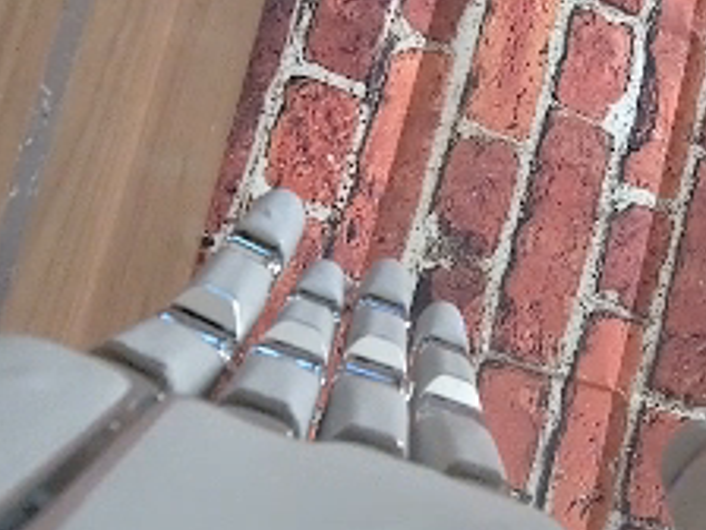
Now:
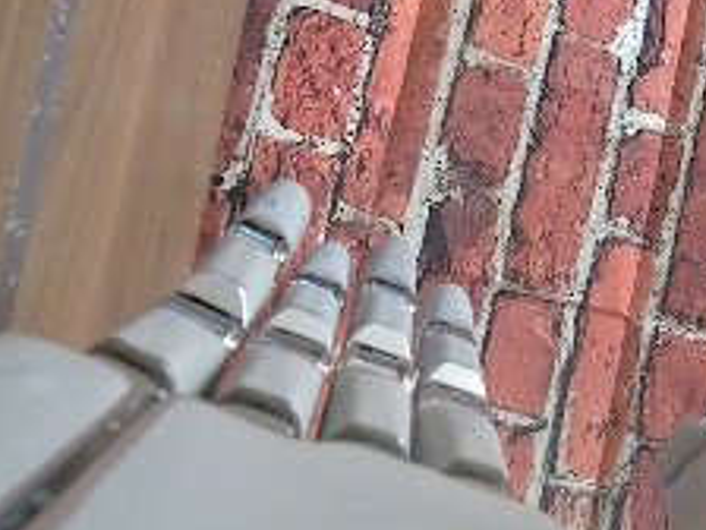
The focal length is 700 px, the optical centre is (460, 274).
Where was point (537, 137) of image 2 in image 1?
[527, 209]
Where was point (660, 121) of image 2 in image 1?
[650, 197]
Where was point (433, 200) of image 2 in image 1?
[422, 267]
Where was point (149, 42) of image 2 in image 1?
[139, 117]
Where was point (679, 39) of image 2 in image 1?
[670, 117]
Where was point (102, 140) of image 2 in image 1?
[84, 214]
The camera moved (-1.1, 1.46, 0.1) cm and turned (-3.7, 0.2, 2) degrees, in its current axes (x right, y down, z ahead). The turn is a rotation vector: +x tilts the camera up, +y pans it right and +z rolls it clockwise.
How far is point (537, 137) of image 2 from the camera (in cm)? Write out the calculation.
Match in image 1: (527, 209)
Lens distortion: small, but non-square pixels can throw off triangulation
Depth by eye ≈ 55.6 cm
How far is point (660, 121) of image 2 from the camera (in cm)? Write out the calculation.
Match in image 1: (650, 197)
Lens distortion: small, but non-square pixels can throw off triangulation
Depth by eye ≈ 57.9 cm
